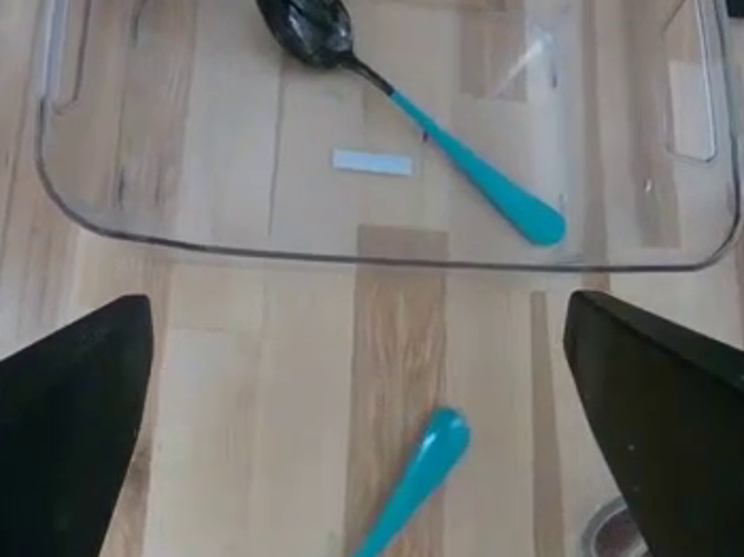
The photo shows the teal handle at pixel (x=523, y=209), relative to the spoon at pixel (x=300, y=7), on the right.
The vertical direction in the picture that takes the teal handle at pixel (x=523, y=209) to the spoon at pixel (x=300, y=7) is up.
